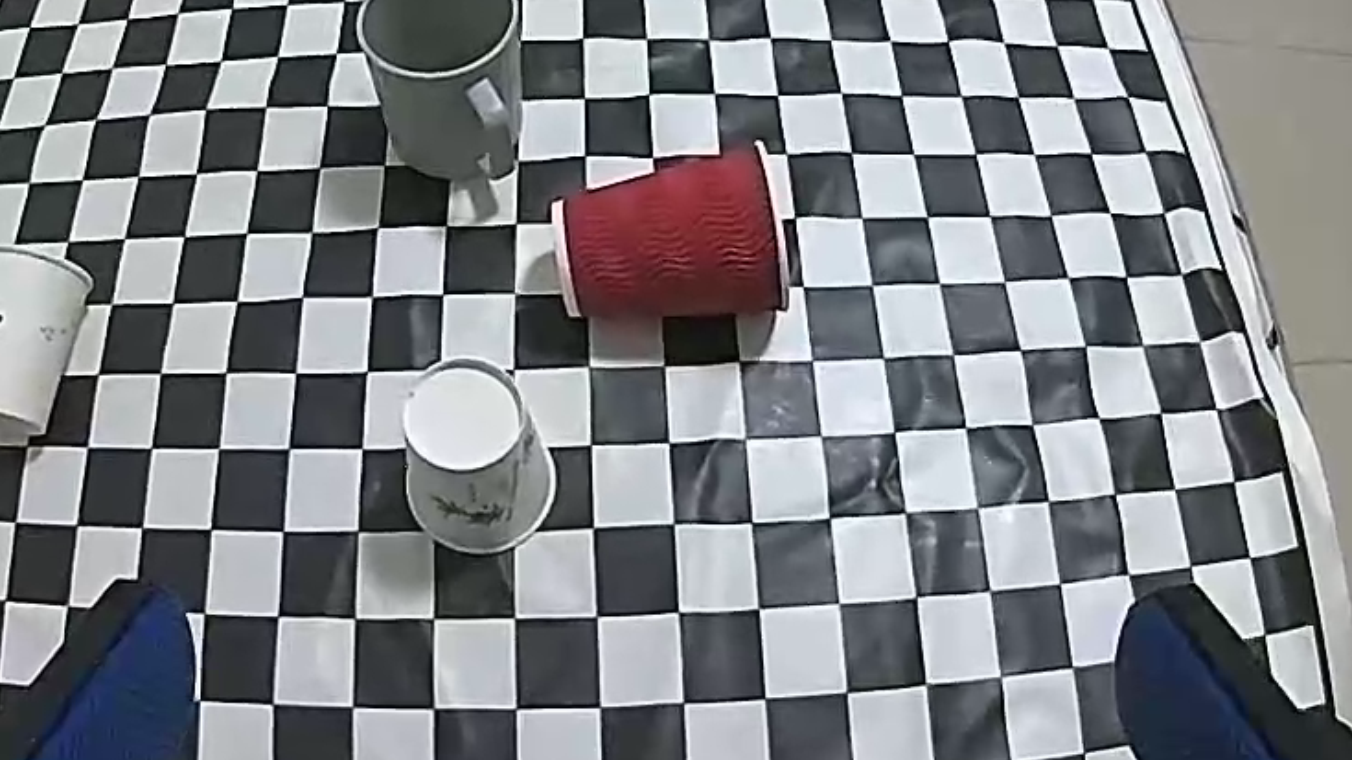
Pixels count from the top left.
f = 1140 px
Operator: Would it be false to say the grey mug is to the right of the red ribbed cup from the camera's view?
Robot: yes
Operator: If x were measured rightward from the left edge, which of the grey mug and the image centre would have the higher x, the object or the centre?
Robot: the centre
